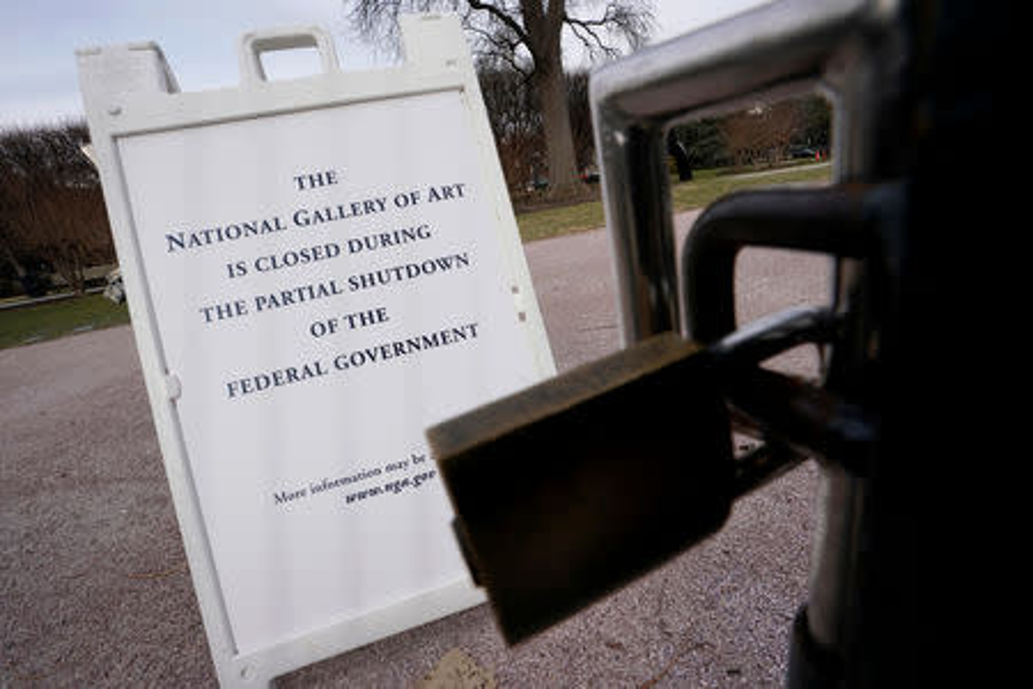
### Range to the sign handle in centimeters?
I'd estimate 98.8 cm.

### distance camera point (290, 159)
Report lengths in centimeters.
Point (290, 159) sits about 93.9 cm away.

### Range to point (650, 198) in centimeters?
About 64.6 cm from the camera.

